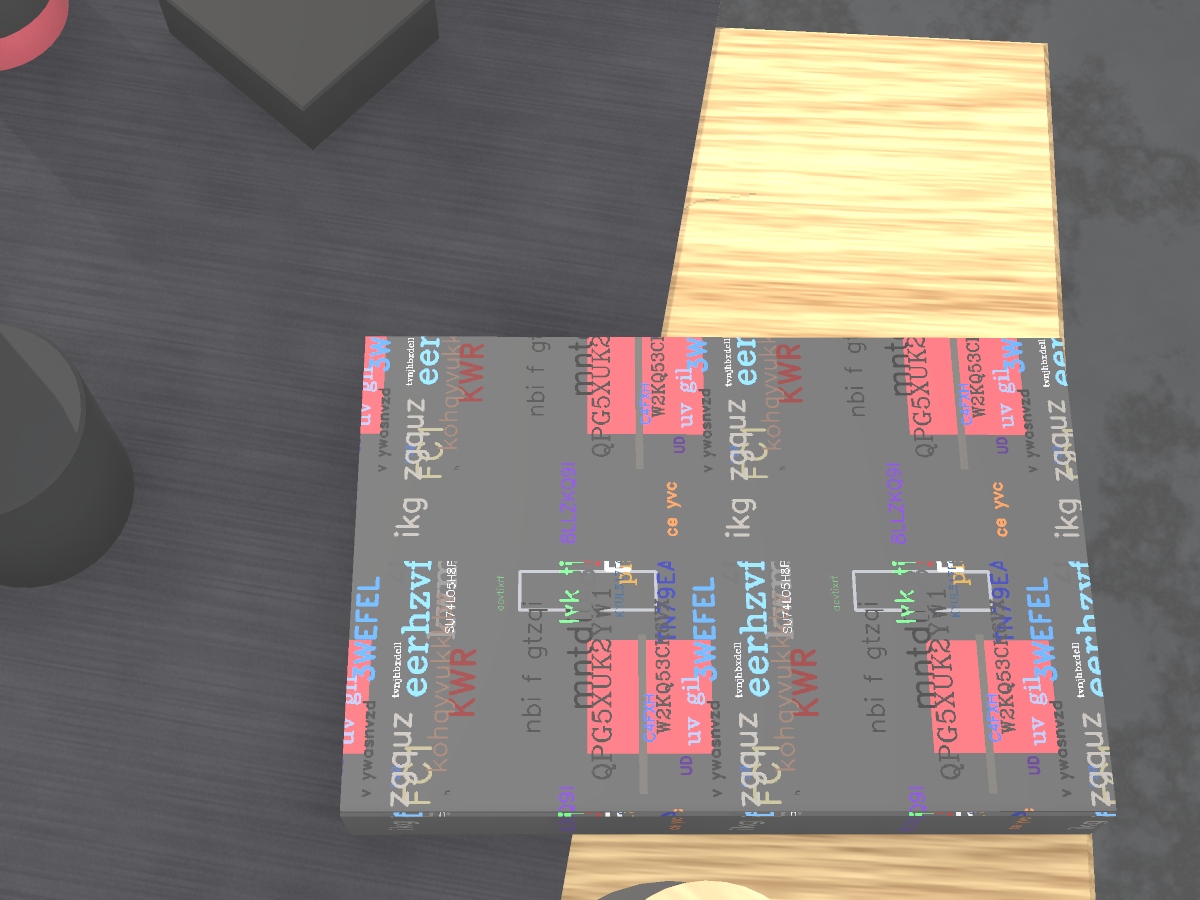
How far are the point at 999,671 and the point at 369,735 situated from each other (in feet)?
0.530

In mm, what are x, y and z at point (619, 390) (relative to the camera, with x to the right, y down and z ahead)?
(5, -16, 485)

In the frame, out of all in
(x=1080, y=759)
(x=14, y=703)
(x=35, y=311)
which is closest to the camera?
(x=1080, y=759)

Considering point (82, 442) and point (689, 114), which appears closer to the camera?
point (82, 442)

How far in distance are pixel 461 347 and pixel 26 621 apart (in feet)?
0.460

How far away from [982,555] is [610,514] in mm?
99

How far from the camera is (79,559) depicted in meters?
0.482

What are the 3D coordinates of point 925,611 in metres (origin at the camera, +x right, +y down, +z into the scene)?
(0.085, 0.042, 0.461)

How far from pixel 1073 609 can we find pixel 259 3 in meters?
0.297

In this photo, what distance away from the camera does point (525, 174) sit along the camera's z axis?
1.773 feet

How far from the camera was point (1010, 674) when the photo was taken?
455 mm

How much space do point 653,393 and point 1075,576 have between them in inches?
4.80

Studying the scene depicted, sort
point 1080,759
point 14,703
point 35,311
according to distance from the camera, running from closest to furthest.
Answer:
point 1080,759
point 14,703
point 35,311

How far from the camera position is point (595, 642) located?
0.457 meters

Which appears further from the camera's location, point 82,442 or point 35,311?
point 35,311

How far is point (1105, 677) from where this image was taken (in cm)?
123.3

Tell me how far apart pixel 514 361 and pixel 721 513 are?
7.1 centimetres

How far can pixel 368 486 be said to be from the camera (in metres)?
0.473

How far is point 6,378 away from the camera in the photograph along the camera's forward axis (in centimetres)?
45.2

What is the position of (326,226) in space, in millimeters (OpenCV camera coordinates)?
(-82, -67, 533)

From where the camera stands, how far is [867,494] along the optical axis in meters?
0.474

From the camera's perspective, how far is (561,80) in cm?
55.4

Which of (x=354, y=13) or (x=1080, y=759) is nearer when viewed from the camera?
(x=1080, y=759)
